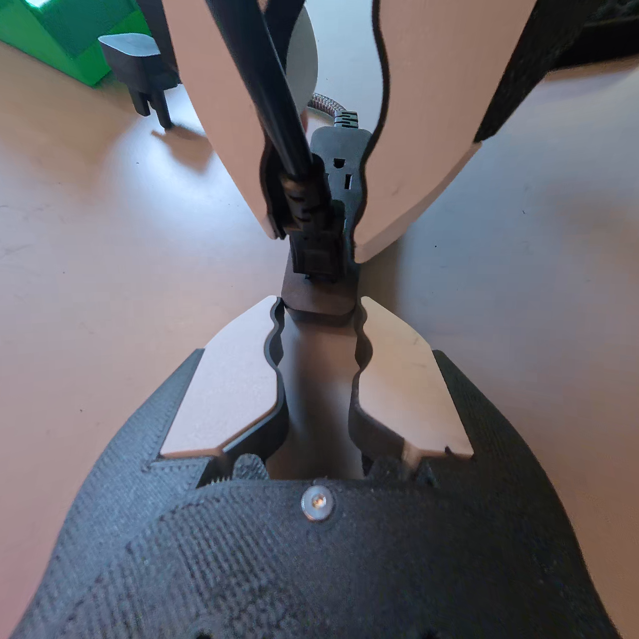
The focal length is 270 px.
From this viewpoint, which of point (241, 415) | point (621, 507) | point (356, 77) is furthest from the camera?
point (356, 77)

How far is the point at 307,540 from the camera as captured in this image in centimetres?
4.5

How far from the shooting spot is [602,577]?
0.388ft

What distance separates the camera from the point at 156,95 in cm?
17.5

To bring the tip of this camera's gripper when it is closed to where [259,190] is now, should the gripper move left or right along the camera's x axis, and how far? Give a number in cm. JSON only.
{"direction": "left", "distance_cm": 1.9}

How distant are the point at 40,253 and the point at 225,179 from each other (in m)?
0.126

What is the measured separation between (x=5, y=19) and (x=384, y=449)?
0.354m

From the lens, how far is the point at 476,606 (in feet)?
0.127

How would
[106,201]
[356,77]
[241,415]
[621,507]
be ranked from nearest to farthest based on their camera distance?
[241,415], [621,507], [106,201], [356,77]

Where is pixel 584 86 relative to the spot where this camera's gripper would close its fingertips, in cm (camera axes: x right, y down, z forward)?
(19.5, -16.2, 5.3)

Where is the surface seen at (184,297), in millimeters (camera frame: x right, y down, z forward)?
(-81, -13, 160)

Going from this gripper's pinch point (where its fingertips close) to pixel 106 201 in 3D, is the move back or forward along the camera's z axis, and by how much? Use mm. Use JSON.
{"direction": "forward", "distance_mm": 36}

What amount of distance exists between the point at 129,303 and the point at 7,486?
105mm

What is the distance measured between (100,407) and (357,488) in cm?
15.6

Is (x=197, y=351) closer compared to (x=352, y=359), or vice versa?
(x=197, y=351)

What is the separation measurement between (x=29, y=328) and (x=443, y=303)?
242 mm

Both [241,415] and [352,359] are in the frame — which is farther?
[352,359]

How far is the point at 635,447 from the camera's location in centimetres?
13.2

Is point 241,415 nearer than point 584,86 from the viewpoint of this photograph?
Yes

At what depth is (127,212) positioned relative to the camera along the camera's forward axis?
0.582ft

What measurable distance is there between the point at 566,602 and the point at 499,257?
0.162 m

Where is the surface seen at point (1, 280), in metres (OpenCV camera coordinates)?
(-0.197, -0.024, 0.166)

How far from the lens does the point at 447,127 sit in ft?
0.198

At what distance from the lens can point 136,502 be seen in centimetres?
5.3

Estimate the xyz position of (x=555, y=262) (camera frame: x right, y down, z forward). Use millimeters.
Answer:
(141, -34, 160)

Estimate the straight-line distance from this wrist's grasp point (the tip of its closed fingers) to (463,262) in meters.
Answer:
0.092

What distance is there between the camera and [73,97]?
0.207m
